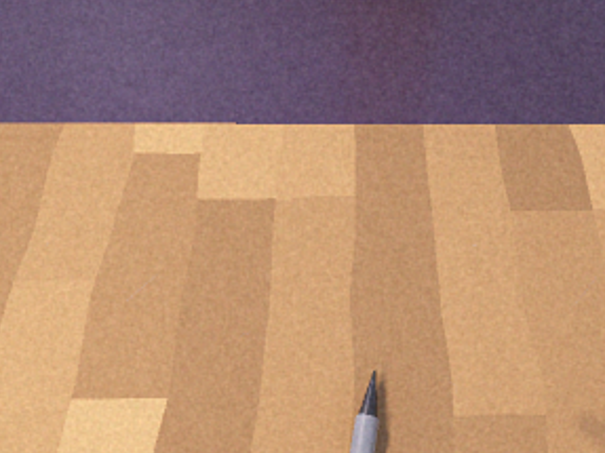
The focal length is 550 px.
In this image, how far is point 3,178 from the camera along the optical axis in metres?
0.304

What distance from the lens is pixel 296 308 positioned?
9.94 inches

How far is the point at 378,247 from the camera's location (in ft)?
0.873

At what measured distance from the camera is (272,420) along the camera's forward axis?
0.742 feet

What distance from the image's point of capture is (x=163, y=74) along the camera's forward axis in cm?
161.9

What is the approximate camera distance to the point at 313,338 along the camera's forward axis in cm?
24.4

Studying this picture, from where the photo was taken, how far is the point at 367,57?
160.5 cm

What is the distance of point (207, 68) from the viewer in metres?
1.621

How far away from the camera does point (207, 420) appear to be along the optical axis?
229mm

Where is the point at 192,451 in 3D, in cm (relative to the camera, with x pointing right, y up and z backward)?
(-4.4, -9.3, -22.2)
